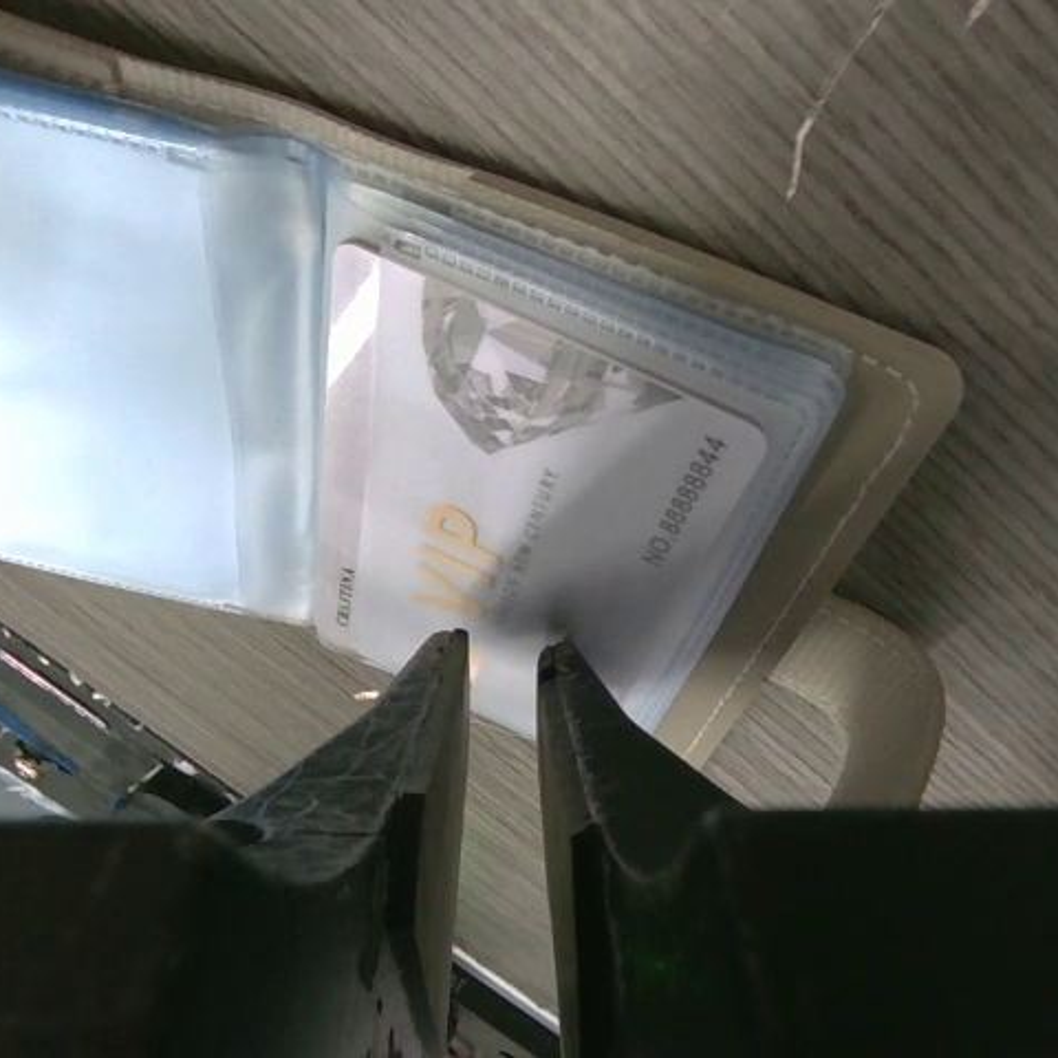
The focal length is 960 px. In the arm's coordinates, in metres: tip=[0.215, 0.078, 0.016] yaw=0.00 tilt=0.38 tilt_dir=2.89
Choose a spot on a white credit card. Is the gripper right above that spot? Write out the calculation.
White credit card: at (541, 474)
Spot straight below the gripper: (505, 647)
Gap right in the picture ≈ 0.006 m
Gap up in the picture ≈ 0.038 m
Picture right, in the arm's axes = (cos(yaw), sin(yaw)) = (cos(0.00), sin(0.00)) = (1.000, 0.000)
Picture up, in the arm's axes = (-sin(yaw), cos(yaw)) = (0.000, 1.000)
Move = gap right × picture right + gap up × picture up = 0.006 × (1.000, 0.000) + 0.038 × (0.000, 1.000) = (0.006, 0.038) m
Goal = tip + move = (0.215, 0.078) + (0.006, 0.038) = (0.221, 0.116) m
Length of the move = √(0.006² + 0.038²) = 0.038 m
Lined up (within 0.02 m)? 0.038 ≥ 0.02, so no
